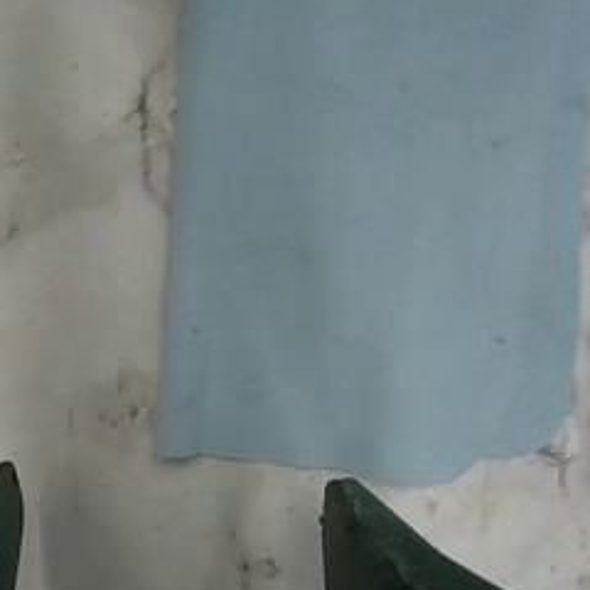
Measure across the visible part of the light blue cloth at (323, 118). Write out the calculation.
Actual size ≈ 7.0 cm
Edge pixels: (180, 109), (587, 136)
Apparent size = √((587 − 180)² + (136 − 109)²) = 408 px
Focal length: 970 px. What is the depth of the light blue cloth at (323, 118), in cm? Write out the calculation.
Depth = focal length × actual size ÷ apparent size = 970 × 7.0 ÷ 408 = 16.6 cm
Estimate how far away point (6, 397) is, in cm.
16.8
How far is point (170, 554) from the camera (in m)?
0.171
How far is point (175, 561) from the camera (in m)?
0.171
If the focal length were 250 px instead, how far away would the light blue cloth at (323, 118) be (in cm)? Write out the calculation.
Depth = focal length × actual size ÷ apparent size = 250 × 7.0 ÷ 408 = 4.3 cm
